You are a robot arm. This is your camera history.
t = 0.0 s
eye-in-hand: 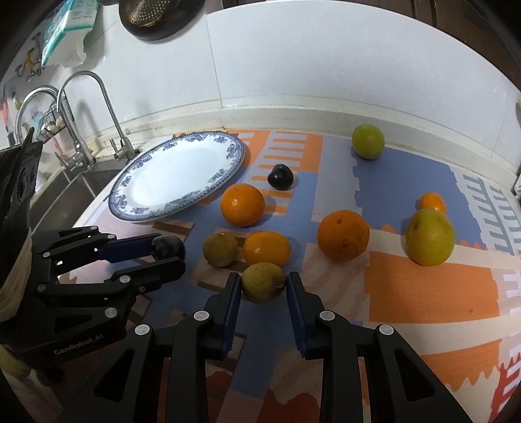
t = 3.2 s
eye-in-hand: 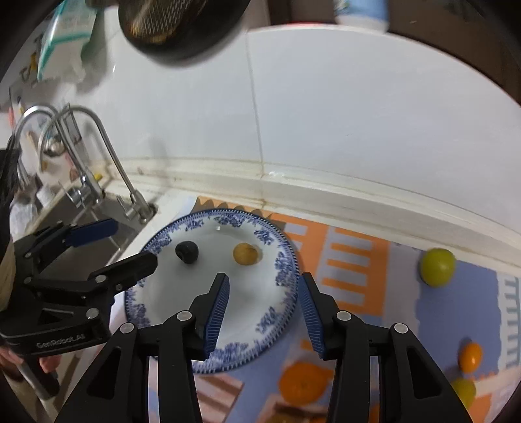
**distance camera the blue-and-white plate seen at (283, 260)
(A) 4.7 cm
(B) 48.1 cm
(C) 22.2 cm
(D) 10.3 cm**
C

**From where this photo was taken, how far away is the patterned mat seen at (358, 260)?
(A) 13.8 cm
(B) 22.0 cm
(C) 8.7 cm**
B

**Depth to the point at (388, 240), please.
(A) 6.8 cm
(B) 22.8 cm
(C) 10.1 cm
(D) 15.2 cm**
B

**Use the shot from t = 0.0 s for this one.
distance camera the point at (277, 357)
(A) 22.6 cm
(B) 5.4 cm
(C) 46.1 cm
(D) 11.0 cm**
D

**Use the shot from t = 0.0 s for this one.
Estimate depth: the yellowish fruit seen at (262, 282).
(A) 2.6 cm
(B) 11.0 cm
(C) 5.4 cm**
B

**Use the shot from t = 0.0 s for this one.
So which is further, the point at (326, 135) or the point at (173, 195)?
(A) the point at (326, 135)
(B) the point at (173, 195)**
A

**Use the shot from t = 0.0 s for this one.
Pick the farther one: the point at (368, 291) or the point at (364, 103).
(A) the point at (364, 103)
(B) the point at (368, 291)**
A

